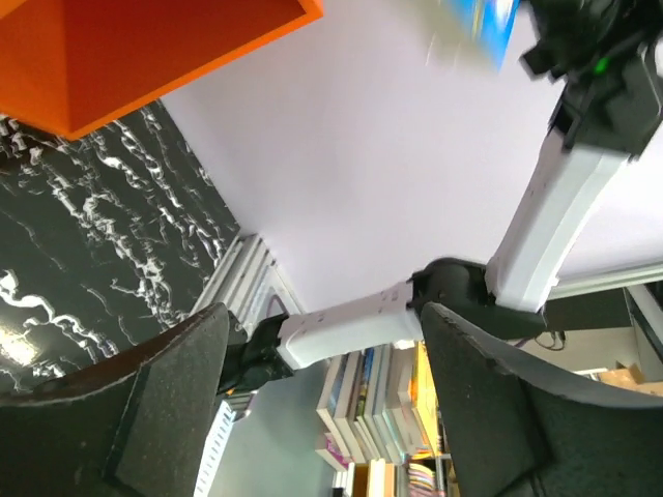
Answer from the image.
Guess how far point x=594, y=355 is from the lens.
I'd estimate 3.019 m.
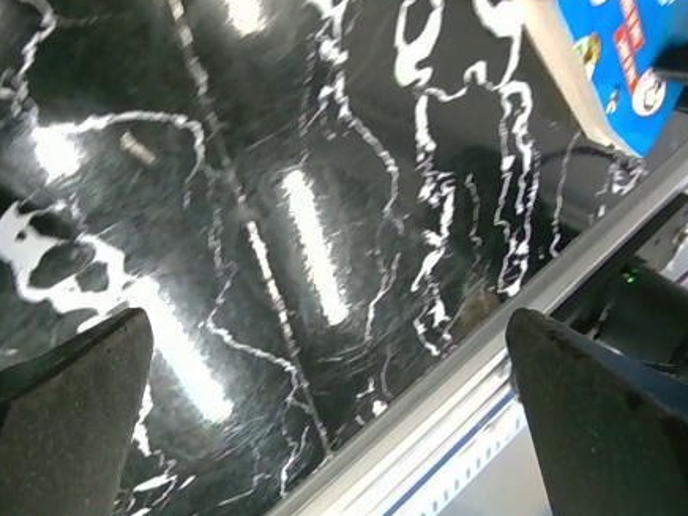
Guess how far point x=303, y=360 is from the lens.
I'd estimate 0.250 m.
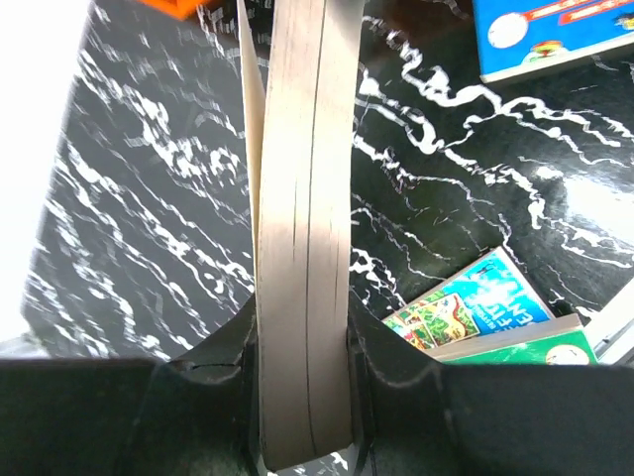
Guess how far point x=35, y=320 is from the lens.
I'd estimate 0.737 m.
